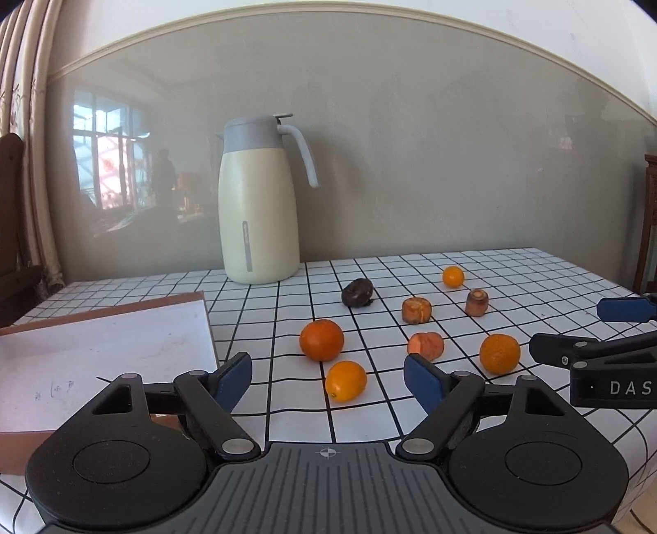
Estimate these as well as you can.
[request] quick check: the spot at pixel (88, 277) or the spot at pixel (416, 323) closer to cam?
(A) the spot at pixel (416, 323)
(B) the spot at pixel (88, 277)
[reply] (A) the spot at pixel (416, 323)
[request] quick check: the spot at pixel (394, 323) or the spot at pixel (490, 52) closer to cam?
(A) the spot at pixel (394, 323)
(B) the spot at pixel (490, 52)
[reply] (A) the spot at pixel (394, 323)
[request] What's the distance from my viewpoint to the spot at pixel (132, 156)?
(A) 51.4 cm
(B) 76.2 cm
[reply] (A) 51.4 cm
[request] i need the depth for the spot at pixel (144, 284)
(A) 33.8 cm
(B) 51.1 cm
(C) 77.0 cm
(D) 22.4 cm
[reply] (B) 51.1 cm
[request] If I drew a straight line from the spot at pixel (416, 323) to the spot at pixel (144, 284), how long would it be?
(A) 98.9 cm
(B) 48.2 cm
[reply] (B) 48.2 cm
